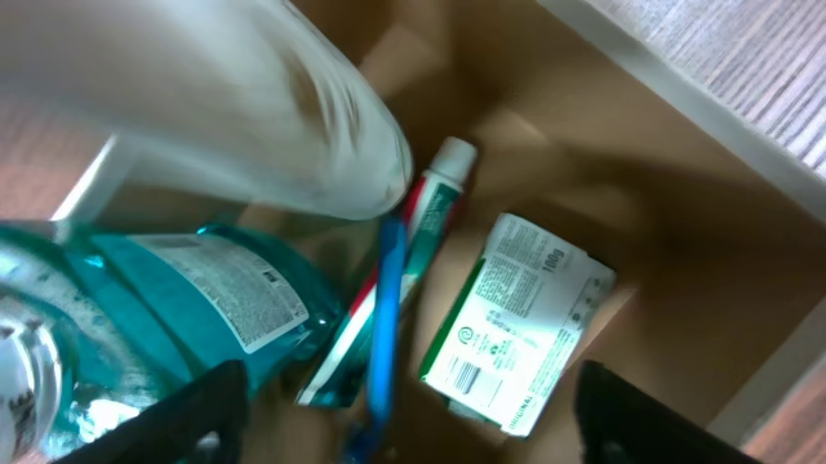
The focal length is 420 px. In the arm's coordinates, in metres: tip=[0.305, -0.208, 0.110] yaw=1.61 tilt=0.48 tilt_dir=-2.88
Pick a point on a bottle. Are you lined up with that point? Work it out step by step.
Bottle: pixel (133, 308)
Where the gripper would land: (438, 302)
Offset right in the image: about -0.069 m
Offset up in the image: about 0.015 m
Image right, in the arm's axes = (cos(yaw), sin(yaw)) = (cos(1.61), sin(1.61)) = (-0.039, 0.999)
Image up, in the arm's axes = (-sin(yaw), cos(yaw)) = (-0.999, -0.039)
Move = offset right * image right + offset up * image up = -0.069 * (-0.039, 0.999) + 0.015 * (-0.999, -0.039) = (-0.012, -0.070) m
Target = tip + move = (0.305, -0.208) + (-0.012, -0.070) = (0.293, -0.278) m
Distance to move = sqrt((-0.012)^2 + (-0.070)^2) = 0.071 m
Lined up (within 0.02 m)? 0.071 >= 0.02, so no
